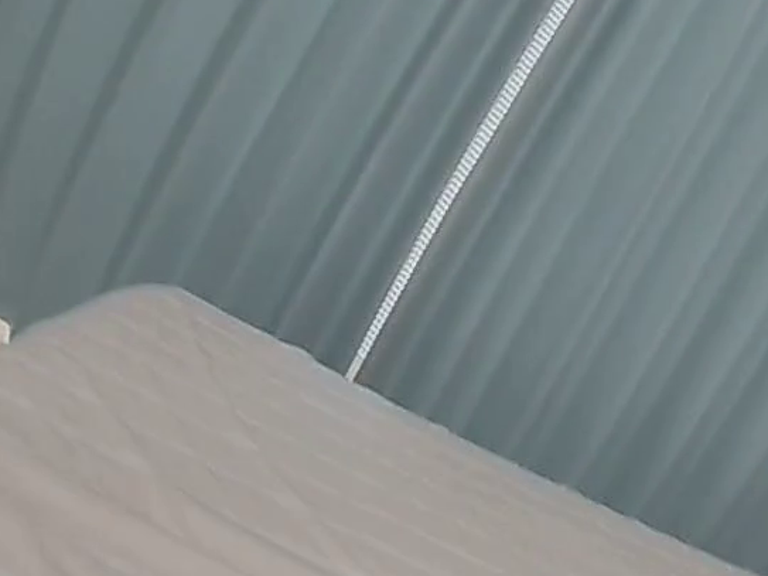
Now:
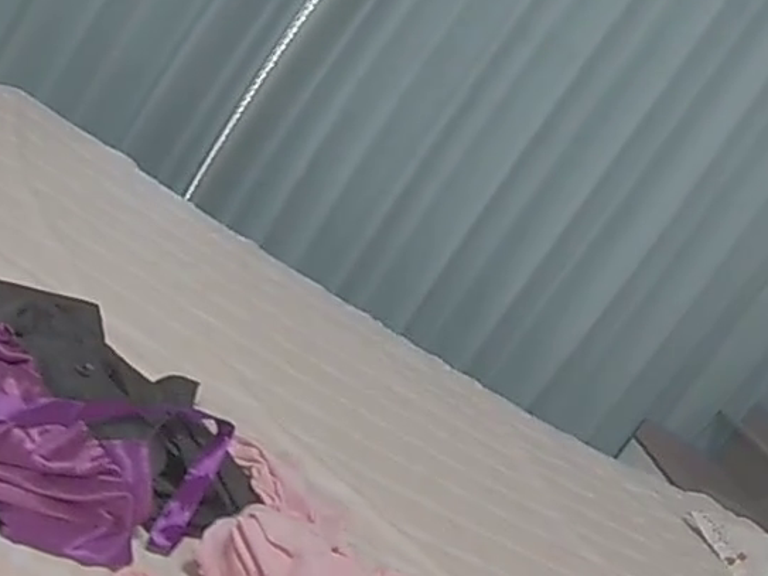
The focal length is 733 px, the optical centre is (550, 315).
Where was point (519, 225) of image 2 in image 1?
[689, 365]
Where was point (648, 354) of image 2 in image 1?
out of view
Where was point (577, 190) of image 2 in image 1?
[744, 322]
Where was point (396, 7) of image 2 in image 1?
[550, 157]
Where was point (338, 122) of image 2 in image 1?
[501, 280]
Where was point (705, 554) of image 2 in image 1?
out of view
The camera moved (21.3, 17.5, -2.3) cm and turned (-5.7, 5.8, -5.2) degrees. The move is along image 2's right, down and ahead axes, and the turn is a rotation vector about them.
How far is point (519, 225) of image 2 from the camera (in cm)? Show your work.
Same point in image 1: (689, 365)
Lens distortion: small
Without the rotation = (689, 365) rotated by (5.7, -5.8, 5.2) degrees = (611, 301)
Parallax in x = 611 − 519 = 92 px
Pixels from centre = 611 − 550 = 61 px
Depth = (focal length × move right − pixels from centre × move ahead) ÷ parallax = (733 × 21.3 − 61 × (-2.3)) ÷ 92 = (15612.9 − (-140.3)) ÷ 92 = 15753.2 ÷ 92 = 171.2 cm
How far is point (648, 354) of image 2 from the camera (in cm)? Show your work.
Same point in image 1: out of view, so can't triangulate
Depth by eye ≈ 188.0 cm
